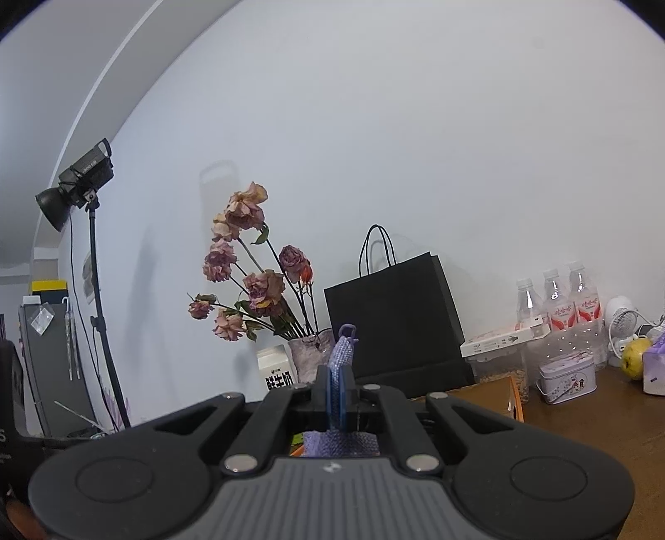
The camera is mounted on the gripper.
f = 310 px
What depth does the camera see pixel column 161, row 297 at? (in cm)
117.4 centimeters.
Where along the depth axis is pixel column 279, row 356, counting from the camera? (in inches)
27.5 inches.
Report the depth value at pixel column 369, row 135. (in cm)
69.7 centimeters.
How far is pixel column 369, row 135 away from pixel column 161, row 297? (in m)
1.035 meters.
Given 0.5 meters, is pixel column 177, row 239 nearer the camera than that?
No.
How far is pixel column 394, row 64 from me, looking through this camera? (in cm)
64.1 centimeters.
